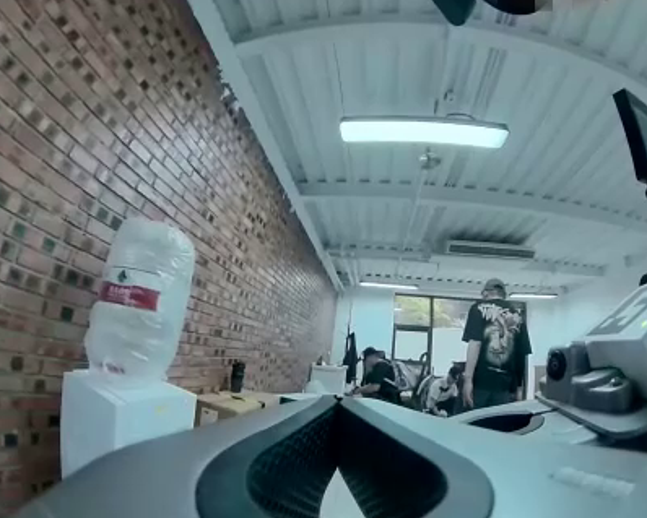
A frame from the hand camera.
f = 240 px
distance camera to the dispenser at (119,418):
0.4 meters.
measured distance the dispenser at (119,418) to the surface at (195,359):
0.9 meters.
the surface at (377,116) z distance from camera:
1.5 meters.
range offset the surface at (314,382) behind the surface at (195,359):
1.8 meters.
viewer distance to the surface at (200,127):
1.1 meters.
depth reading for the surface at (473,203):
2.4 meters.
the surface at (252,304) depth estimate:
1.8 meters.
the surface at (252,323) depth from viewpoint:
1.8 meters.
